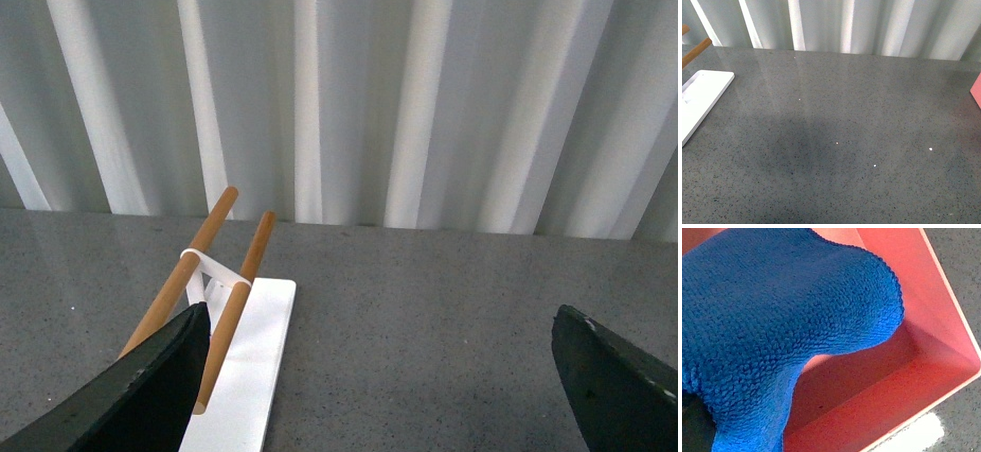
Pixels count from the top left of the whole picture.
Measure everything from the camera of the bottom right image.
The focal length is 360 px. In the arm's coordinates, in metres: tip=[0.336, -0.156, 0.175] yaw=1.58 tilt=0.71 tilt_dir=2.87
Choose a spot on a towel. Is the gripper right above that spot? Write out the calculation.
Towel: pixel (733, 349)
Spot straight below the gripper: (773, 369)
Gap right in the picture ≈ -0.035 m
Gap up in the picture ≈ 0.010 m
Picture right, in the arm's axes = (cos(yaw), sin(yaw)) = (cos(1.58), sin(1.58)) = (-0.009, 1.000)
Picture up, in the arm's axes = (-sin(yaw), cos(yaw)) = (-1.000, -0.009)
Move = gap right * picture right + gap up * picture up = -0.035 * (-0.009, 1.000) + 0.010 * (-1.000, -0.009) = (-0.010, -0.035) m
Target = tip + move = (0.336, -0.156) + (-0.010, -0.035) = (0.326, -0.191) m
Distance to move = sqrt((-0.010)^2 + (-0.035)^2) = 0.036 m
Lined up (within 0.02 m)? 0.036 >= 0.02, so no
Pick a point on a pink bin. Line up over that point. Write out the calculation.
Pink bin: pixel (903, 260)
Spot straight below the gripper: (773, 369)
Gap right in the picture ≈ 0.108 m
Gap up in the picture ≈ 0.103 m
Picture right, in the arm's axes = (cos(yaw), sin(yaw)) = (cos(1.58), sin(1.58)) = (-0.009, 1.000)
Picture up, in the arm's axes = (-sin(yaw), cos(yaw)) = (-1.000, -0.009)
Move = gap right * picture right + gap up * picture up = 0.108 * (-0.009, 1.000) + 0.103 * (-1.000, -0.009) = (-0.104, 0.107) m
Target = tip + move = (0.336, -0.156) + (-0.104, 0.107) = (0.232, -0.049) m
Distance to move = sqrt((-0.104)^2 + 0.107^2) = 0.149 m
Lined up before moving (within 0.02 m)? 0.149 >= 0.02, so no
